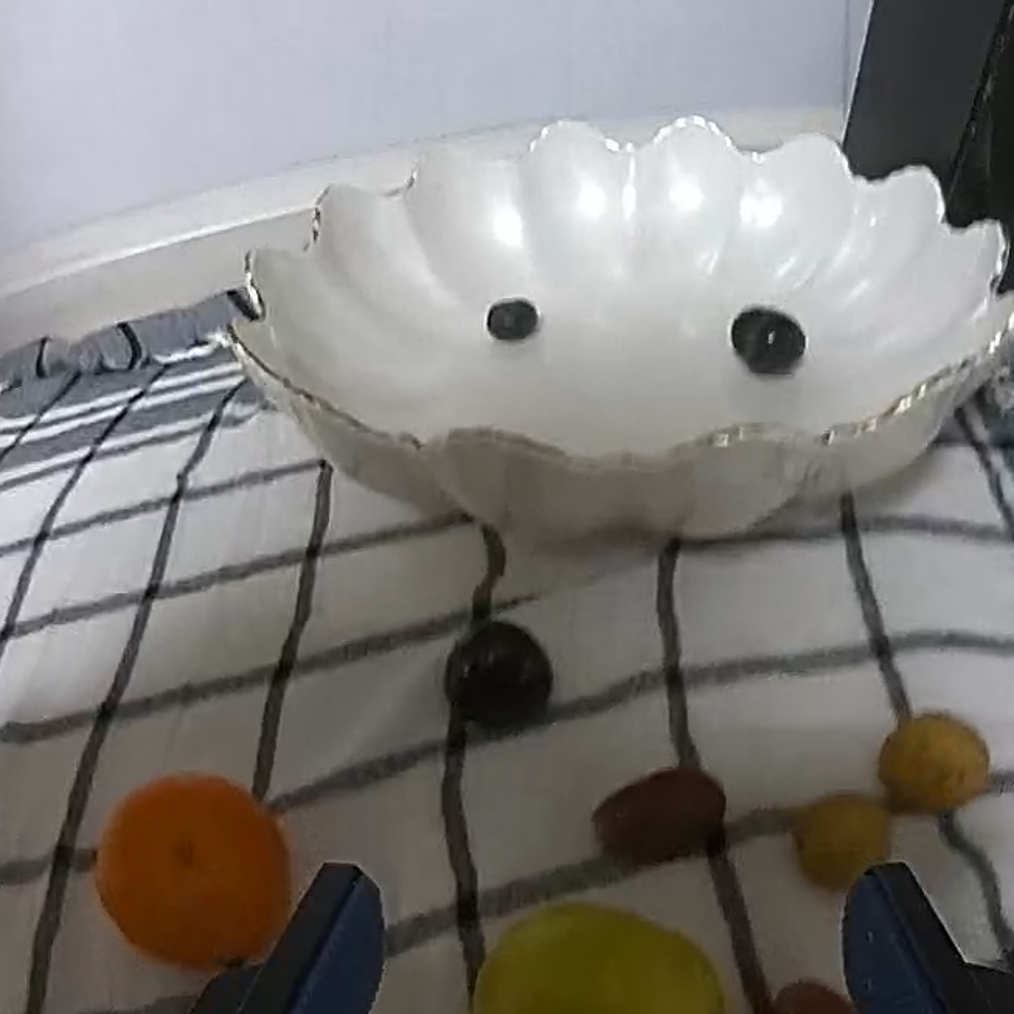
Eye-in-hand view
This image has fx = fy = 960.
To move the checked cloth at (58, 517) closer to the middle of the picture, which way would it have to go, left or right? Right
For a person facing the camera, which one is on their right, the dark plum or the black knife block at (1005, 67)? The dark plum
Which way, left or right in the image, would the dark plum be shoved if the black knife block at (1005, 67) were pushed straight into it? Left
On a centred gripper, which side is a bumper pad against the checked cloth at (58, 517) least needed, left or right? Right
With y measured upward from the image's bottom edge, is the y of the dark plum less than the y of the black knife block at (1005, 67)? Yes
